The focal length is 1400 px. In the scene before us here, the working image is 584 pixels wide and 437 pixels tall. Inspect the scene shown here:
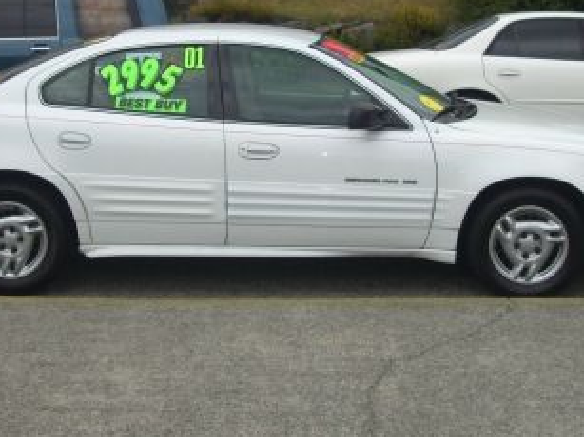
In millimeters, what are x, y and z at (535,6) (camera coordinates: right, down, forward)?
(3257, -2837, 18724)

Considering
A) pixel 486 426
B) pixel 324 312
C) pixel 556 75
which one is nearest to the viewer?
pixel 486 426

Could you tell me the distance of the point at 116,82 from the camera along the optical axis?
26.8ft

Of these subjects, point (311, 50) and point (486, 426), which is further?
point (311, 50)

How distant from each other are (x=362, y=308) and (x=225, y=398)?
5.79 ft

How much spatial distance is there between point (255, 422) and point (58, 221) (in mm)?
2545

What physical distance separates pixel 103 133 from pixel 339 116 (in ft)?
4.46

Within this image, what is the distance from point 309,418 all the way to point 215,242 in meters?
2.29

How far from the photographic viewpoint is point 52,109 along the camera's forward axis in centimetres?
811

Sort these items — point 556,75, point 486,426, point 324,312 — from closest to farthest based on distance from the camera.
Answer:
1. point 486,426
2. point 324,312
3. point 556,75

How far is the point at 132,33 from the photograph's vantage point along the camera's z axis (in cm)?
832

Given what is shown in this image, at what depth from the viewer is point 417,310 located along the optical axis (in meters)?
7.85

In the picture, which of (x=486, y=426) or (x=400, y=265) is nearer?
(x=486, y=426)

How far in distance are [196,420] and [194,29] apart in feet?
10.0

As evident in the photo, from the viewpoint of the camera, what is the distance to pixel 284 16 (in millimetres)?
20196

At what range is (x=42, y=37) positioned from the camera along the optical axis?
43.2 feet

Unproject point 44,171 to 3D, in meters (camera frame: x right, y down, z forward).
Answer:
(-1.42, -0.27, 8.03)

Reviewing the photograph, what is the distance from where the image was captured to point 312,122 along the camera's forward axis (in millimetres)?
8089

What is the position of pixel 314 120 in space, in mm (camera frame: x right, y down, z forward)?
(132, -566, 8096)

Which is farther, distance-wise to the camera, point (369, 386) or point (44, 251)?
point (44, 251)

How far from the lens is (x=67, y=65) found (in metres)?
8.20

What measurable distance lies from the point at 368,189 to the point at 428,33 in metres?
11.5

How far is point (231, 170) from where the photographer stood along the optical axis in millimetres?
8016
